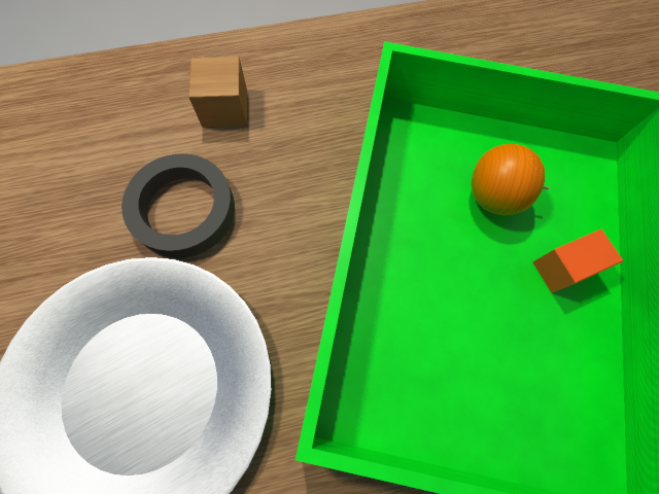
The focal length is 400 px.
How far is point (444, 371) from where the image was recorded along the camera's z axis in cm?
38.5

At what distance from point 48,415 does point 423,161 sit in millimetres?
446

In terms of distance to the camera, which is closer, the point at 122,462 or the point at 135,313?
the point at 122,462

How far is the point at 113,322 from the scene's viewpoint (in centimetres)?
39.0

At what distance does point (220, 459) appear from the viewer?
34.5cm

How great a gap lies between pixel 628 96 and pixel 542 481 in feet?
1.25

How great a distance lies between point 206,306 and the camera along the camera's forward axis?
39.0cm

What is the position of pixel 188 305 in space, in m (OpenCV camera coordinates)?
(-0.136, 0.056, 0.392)

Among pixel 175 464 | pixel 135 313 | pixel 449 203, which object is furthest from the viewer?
pixel 449 203

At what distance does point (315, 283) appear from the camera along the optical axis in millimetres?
413

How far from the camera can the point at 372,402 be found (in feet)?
1.23

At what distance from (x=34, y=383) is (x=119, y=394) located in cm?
7.5

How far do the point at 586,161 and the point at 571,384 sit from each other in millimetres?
252

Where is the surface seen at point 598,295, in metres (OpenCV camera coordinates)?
(0.275, 0.050, 0.413)

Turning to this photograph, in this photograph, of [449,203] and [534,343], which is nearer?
[534,343]

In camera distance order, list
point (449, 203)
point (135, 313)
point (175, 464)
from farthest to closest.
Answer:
point (449, 203) > point (135, 313) > point (175, 464)

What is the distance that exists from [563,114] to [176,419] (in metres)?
0.51

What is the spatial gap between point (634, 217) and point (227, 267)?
424 mm

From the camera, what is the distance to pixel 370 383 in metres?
0.38

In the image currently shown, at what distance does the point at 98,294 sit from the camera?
38.8 cm

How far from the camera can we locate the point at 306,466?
0.36m

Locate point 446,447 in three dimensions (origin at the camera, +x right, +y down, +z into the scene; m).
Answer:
(0.105, 0.180, 0.363)
